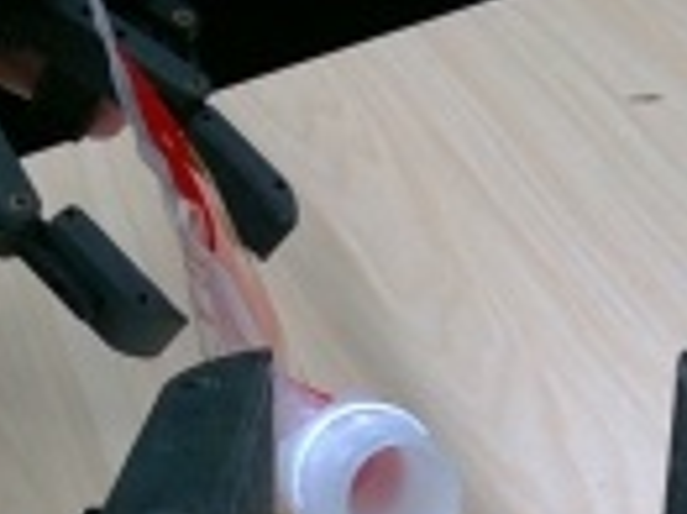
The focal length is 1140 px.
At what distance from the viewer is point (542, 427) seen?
38.5 cm

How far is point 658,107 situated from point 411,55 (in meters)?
0.122

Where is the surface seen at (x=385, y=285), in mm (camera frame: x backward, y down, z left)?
(-446, 12, -17)

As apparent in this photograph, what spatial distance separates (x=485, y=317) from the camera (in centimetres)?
42.7

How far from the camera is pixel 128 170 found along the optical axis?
20.41 inches

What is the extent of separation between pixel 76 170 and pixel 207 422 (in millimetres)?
451

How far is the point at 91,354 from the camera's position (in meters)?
0.438

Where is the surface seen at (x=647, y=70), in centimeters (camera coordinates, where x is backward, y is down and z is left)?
(-52.7, -8.4, -13.9)

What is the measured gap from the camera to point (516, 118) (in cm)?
51.3

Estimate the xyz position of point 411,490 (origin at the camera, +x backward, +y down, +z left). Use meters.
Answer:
(-0.177, 0.037, -0.011)

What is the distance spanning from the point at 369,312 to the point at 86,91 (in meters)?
0.156

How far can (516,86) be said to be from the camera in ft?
1.739

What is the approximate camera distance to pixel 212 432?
8.6 cm

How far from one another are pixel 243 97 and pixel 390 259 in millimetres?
138

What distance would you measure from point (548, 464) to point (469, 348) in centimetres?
5.9

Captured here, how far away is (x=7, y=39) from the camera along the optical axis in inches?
12.08

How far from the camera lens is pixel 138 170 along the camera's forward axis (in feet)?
1.698
